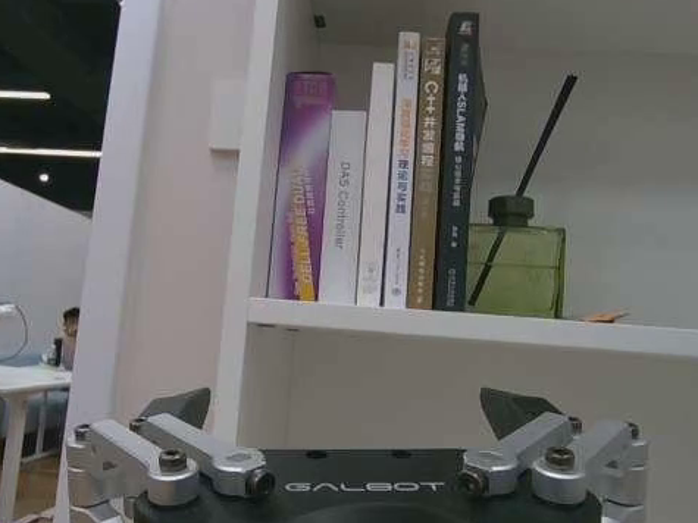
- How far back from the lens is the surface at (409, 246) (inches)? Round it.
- Roughly 18 inches
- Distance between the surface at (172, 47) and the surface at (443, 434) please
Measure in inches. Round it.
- Roughly 22 inches
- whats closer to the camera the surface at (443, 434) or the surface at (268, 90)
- The surface at (268, 90)
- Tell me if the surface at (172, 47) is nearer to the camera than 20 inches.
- No
